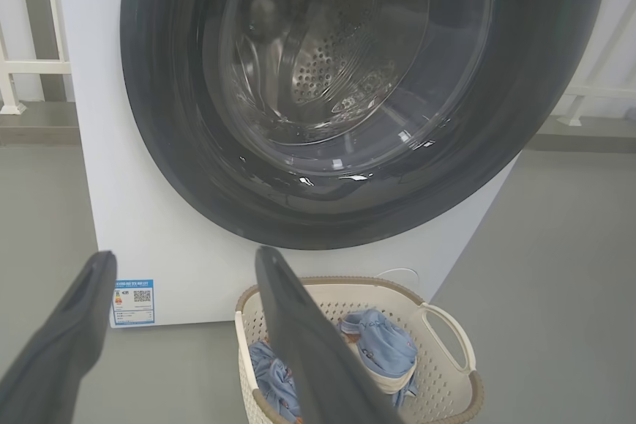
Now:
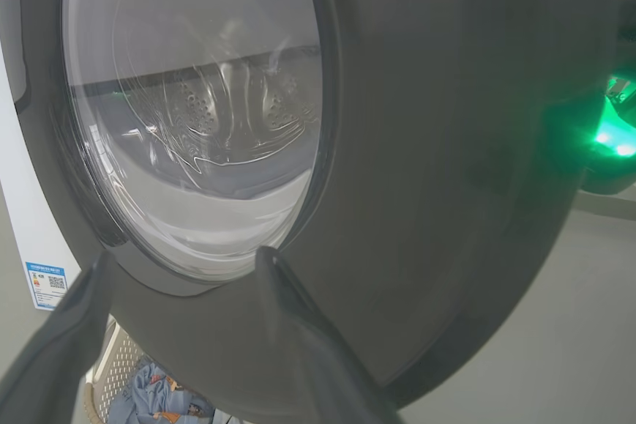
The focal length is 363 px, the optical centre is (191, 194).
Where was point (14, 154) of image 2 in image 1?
[113, 159]
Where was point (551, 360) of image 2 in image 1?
[557, 272]
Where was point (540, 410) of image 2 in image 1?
[569, 313]
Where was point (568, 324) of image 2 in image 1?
[555, 240]
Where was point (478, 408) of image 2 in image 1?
[528, 323]
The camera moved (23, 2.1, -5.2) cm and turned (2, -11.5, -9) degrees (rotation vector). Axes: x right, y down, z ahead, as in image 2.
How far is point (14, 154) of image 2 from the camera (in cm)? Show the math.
In image 1: (113, 159)
Lens distortion: small
Corrected for the turn = (113, 159) rotated by (-2, 11.5, 9) degrees = (192, 166)
Parallax in x = 192 - 14 = 178 px
Pixels from centre = 192 - 191 = 1 px
Depth = (focal length × move right - pixels from centre × move ahead) / parallax = (363 × 23 - 1 × (-5.2)) / 178 = (8349 - (-5.2)) / 178 = 8354.2 / 178 = 46.9 cm
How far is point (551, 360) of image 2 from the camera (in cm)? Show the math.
In image 1: (557, 272)
Lens distortion: too large to triangulate
Estimated depth ≈ 61.2 cm
